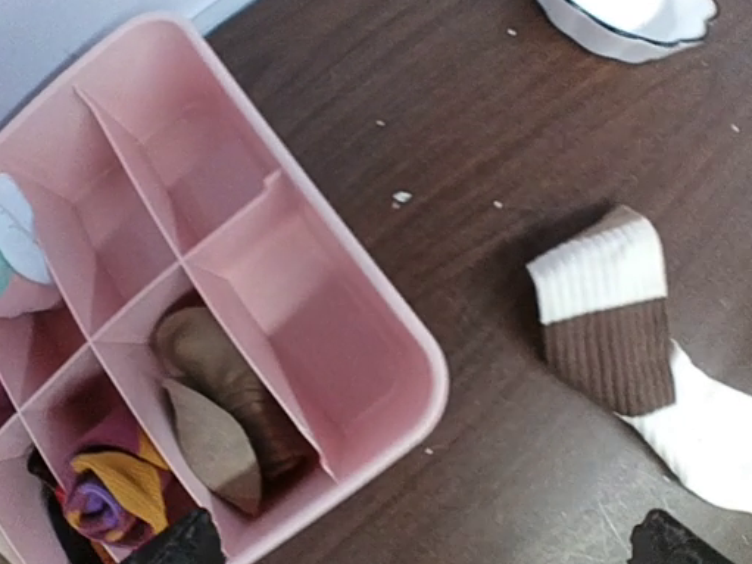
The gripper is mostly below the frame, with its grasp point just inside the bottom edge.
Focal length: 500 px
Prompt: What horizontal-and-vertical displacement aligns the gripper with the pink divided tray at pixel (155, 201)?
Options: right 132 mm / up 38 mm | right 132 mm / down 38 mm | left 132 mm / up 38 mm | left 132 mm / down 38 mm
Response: left 132 mm / up 38 mm

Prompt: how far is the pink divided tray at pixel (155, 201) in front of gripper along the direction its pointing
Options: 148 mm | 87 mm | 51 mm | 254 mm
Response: 148 mm

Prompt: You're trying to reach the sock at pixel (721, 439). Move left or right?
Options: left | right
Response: right

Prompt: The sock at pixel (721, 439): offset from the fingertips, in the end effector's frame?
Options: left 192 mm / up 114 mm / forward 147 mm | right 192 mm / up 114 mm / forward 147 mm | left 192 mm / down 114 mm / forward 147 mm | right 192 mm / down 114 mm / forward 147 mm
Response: right 192 mm / down 114 mm / forward 147 mm

